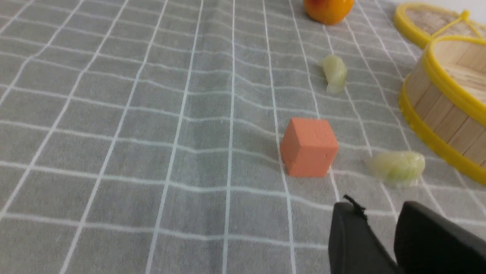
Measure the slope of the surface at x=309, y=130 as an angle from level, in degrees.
1°

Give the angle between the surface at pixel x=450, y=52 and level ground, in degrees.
66°

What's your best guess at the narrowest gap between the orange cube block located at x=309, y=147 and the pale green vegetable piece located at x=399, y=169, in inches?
2.0 inches

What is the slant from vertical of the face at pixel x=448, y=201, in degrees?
90°

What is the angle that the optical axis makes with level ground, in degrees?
42°

